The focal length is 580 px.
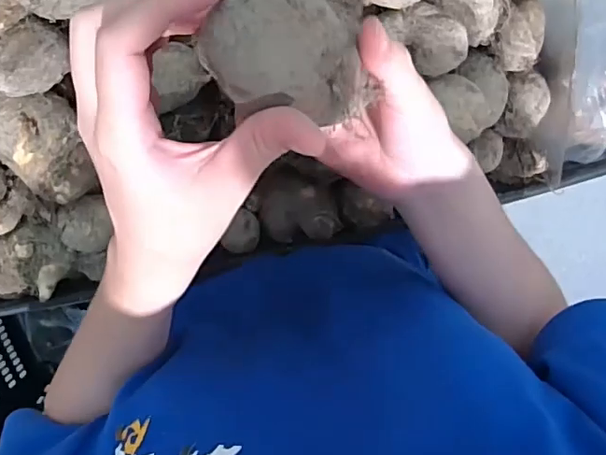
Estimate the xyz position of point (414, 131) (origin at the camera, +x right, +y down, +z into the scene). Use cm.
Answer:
(5.1, -4.2, 25.4)

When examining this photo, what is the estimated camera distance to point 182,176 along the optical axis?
205 millimetres

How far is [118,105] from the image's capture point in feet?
0.58

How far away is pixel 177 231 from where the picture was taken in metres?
0.22

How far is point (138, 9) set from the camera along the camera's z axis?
170mm

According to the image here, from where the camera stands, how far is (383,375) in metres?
0.27

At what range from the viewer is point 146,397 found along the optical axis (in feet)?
0.92

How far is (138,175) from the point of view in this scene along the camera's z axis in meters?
0.20

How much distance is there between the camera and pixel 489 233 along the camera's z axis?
1.020 ft

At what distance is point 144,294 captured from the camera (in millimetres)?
251
